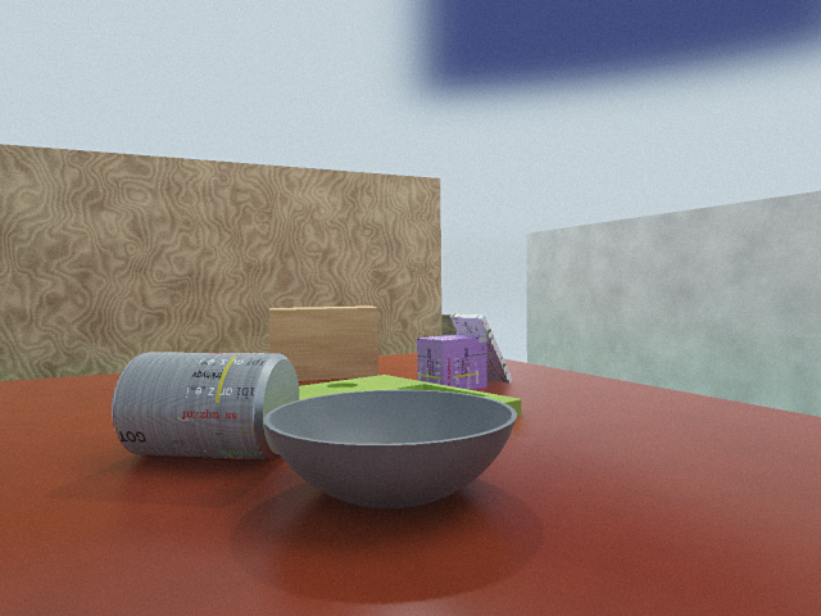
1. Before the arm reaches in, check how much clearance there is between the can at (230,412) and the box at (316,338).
27.3 cm
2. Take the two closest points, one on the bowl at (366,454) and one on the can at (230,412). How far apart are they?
1.7 cm
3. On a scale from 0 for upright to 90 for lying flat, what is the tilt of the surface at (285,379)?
0 degrees
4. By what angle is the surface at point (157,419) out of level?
86 degrees
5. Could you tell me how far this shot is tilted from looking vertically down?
88 degrees
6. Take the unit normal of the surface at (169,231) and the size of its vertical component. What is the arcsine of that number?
0 degrees
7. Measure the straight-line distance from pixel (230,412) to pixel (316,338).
37.4 cm
